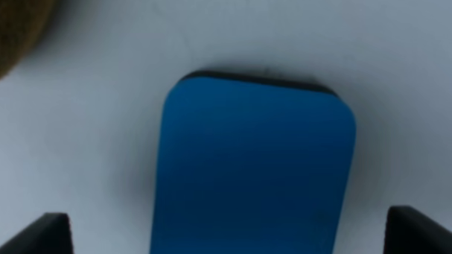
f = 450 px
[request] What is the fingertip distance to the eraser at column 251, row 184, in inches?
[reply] 0.9
